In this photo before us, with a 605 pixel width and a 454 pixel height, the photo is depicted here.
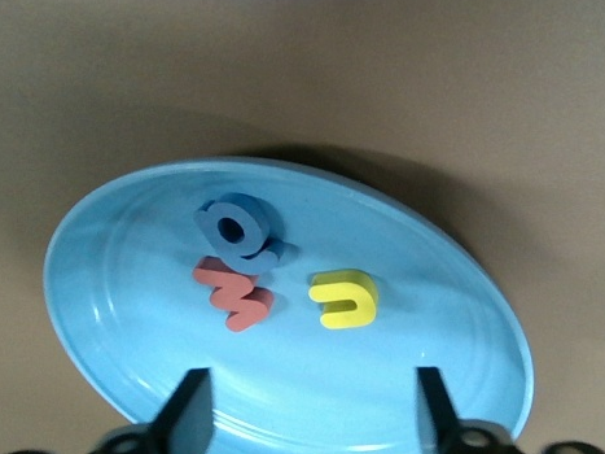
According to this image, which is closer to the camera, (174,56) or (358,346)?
(174,56)

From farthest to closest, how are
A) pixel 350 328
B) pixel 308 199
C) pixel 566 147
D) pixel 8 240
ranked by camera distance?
pixel 8 240 → pixel 350 328 → pixel 308 199 → pixel 566 147

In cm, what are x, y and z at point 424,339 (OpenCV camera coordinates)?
(4.9, 4.4, 19.8)

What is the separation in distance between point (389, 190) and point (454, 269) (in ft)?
0.115

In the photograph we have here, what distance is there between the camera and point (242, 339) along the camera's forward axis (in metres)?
0.230

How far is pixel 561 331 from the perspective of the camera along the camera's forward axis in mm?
185

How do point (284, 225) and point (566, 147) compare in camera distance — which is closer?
point (566, 147)

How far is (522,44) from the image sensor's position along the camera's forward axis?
129mm

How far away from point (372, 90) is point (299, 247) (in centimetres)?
6.7

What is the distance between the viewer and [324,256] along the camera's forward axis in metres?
0.187

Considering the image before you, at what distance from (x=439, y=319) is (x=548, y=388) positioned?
6.4 cm

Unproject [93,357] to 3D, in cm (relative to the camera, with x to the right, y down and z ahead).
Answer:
(-9.5, 5.9, 24.1)

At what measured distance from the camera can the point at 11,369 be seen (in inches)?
12.26

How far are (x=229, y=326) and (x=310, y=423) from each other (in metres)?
0.073

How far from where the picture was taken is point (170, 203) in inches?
7.41

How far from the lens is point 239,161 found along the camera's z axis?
5.80 inches

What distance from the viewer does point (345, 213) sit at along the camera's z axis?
0.170 m

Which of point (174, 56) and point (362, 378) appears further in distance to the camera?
point (362, 378)

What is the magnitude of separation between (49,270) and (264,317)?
8.5 centimetres

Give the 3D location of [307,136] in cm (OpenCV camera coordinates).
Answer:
(0.2, -3.0, 16.5)

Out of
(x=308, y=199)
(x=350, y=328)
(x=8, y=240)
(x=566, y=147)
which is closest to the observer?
(x=566, y=147)

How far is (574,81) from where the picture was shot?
0.131 metres
